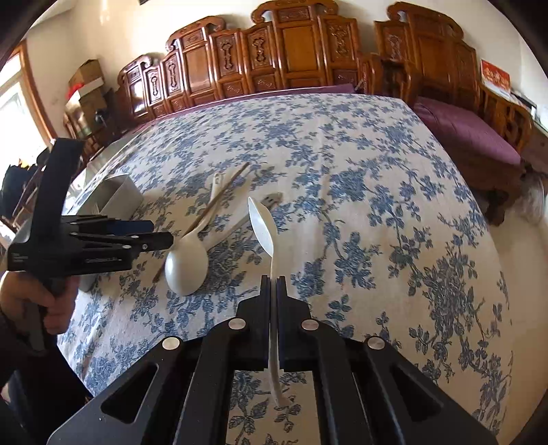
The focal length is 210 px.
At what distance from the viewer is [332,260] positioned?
0.187 meters

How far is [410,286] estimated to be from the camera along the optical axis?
0.153m

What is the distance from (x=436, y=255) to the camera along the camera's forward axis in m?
0.163

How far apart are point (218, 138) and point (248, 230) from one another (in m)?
0.293

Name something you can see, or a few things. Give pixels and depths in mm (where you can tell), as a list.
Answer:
- white spoon (261, 224): 156 mm
- purple cushioned bench (472, 136)
- tray (120, 198): 271 mm

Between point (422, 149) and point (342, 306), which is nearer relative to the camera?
point (342, 306)

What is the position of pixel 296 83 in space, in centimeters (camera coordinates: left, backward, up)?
(-14.2, -101.9, 87.2)

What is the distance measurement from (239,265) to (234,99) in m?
1.243

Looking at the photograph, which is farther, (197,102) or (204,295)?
(197,102)

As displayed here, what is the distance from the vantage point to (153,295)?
0.644 feet

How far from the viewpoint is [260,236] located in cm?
15.7

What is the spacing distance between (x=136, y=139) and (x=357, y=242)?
84.9 centimetres

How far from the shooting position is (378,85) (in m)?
0.510

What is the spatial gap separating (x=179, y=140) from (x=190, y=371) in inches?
21.91

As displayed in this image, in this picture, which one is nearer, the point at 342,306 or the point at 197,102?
the point at 342,306

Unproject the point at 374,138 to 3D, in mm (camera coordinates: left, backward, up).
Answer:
(-179, -317, 165)

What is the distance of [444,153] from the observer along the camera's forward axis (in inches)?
10.43

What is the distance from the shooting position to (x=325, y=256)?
192mm
